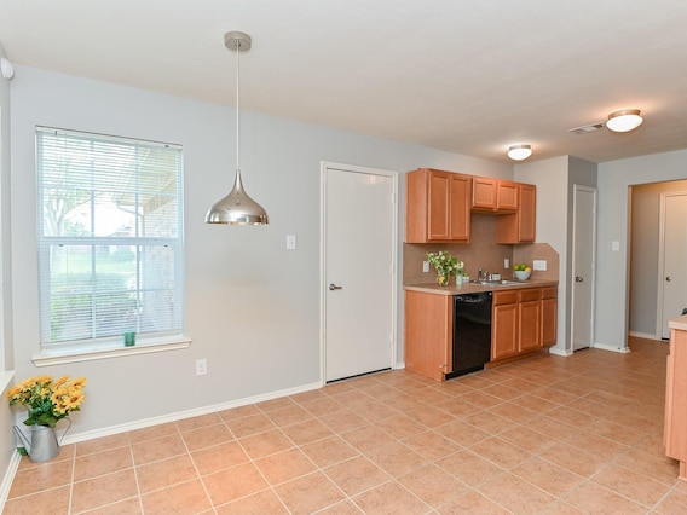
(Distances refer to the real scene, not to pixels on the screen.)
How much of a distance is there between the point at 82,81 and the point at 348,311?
277 centimetres

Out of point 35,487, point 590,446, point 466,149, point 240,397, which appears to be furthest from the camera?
point 466,149

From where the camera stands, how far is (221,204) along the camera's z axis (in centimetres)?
208

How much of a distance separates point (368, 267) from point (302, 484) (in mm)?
2208

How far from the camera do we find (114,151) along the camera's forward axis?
2810 millimetres

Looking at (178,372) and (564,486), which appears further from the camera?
(178,372)

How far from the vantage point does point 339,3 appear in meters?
1.84

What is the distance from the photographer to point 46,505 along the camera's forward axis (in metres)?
2.04

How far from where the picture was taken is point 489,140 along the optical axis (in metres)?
4.16

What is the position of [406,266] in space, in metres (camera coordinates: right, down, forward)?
(0.69, 0.10, 4.33)

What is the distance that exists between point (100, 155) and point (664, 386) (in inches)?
203

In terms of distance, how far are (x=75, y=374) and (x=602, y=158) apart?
19.3ft

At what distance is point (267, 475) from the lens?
2327 mm

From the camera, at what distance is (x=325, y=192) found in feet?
12.3

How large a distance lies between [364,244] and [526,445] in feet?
7.18

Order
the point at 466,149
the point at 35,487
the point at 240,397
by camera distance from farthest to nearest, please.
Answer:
the point at 466,149, the point at 240,397, the point at 35,487

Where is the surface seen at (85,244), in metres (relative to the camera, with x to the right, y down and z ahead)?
(-1.75, -0.09, 2.73)

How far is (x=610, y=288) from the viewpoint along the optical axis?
16.9 feet

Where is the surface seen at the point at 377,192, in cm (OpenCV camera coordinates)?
(35, -66, 409)

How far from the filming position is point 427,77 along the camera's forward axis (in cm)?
263

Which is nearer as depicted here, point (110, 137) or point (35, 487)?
point (35, 487)

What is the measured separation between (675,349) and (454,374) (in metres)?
2.00

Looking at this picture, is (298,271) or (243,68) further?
(298,271)
